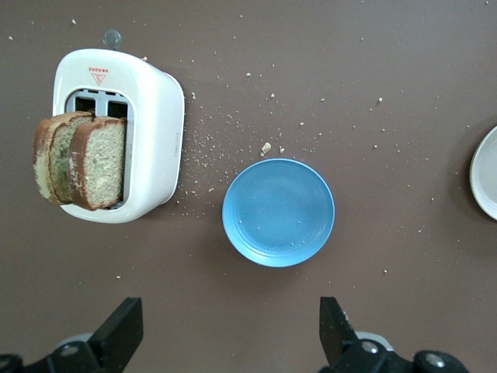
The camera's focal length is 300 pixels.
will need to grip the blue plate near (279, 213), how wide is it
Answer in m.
0.198 m.
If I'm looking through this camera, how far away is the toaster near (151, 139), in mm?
390 mm.
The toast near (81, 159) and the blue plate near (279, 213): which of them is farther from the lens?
The blue plate.
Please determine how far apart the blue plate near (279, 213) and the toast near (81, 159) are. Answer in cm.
33.9 cm.
